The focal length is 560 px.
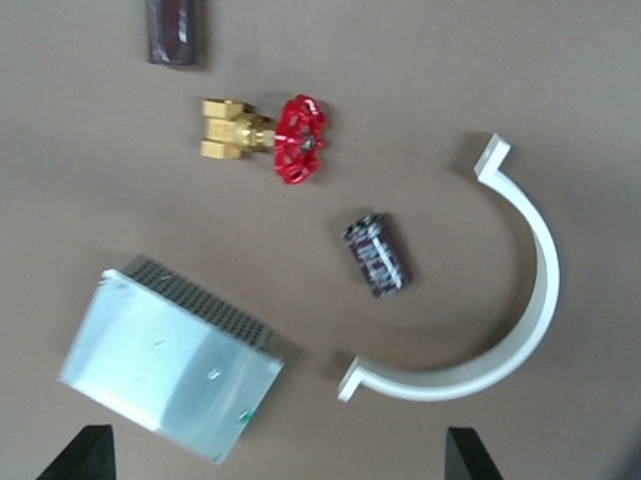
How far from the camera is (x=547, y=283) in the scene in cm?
34.3

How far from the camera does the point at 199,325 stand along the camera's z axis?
365mm

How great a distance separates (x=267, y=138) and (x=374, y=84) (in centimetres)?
7.4

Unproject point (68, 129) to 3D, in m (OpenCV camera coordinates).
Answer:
(-0.168, -0.073, 0.372)

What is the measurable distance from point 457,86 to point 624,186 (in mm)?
120

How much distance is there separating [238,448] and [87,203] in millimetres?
218

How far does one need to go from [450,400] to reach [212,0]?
1.022 feet

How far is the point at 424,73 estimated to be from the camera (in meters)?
0.34

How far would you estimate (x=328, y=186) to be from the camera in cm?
36.6

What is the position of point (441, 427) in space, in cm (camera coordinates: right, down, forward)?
(8.9, 13.8, 41.2)

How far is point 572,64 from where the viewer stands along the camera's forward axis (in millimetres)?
326

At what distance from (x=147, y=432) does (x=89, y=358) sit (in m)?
0.10

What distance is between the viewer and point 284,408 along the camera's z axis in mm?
421

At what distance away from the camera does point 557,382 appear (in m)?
0.39

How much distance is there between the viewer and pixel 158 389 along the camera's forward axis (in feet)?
1.26

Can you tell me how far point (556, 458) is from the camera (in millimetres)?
408

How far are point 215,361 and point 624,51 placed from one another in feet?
1.02

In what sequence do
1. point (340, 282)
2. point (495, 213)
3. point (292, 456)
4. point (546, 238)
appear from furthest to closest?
1. point (292, 456)
2. point (340, 282)
3. point (495, 213)
4. point (546, 238)

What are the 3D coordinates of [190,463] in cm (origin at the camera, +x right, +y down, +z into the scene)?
(-10.4, 17.9, 44.7)

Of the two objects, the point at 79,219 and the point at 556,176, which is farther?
the point at 79,219

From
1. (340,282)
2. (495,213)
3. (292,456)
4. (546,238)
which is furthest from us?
(292,456)

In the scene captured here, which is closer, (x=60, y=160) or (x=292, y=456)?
(x=60, y=160)
